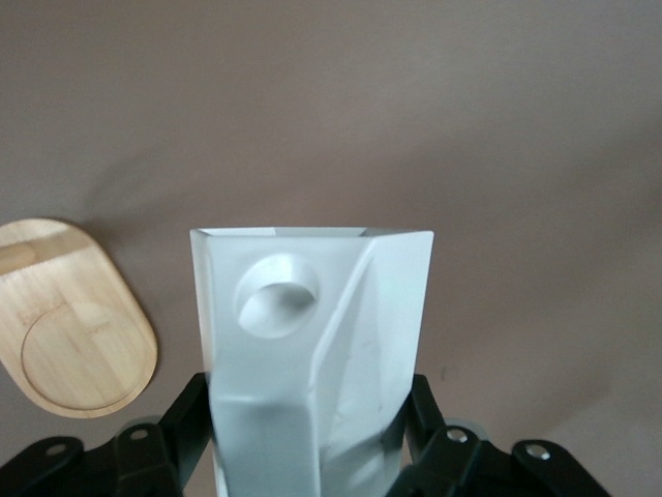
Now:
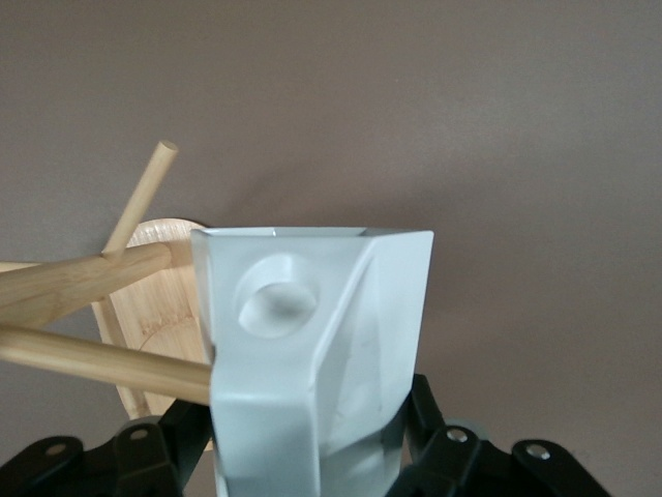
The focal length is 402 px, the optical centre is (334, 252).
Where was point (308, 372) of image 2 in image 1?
moved
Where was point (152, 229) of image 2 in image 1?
[11, 231]
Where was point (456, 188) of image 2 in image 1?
[298, 154]
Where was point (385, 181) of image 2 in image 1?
[228, 157]
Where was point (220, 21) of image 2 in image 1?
[34, 24]
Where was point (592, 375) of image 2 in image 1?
[452, 303]
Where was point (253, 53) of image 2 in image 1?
[76, 52]
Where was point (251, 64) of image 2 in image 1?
[77, 64]
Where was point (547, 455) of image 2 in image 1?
on the gripper
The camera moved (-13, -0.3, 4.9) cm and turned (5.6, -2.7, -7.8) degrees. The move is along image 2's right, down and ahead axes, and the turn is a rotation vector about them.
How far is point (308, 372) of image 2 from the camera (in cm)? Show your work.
Match in image 1: it moved, so can't triangulate
Estimated depth ≈ 10.3 cm
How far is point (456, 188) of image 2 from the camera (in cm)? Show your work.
Match in image 1: (298, 154)
Lens distortion: small
Corrected for the turn = (298, 154) rotated by (-5.6, 2.7, 7.8) degrees = (328, 192)
Disparity in x = 328 − 456 = -128 px
Pixels from centre = 328 − 334 = -6 px
Depth = (focal length × move right − pixels from centre × move ahead) / disparity = (402 × (-13) − (-6) × 4.9) / (-128) = (-5226 − (-29.4)) / (-128) = -5196.6 / (-128) = 40.6 cm
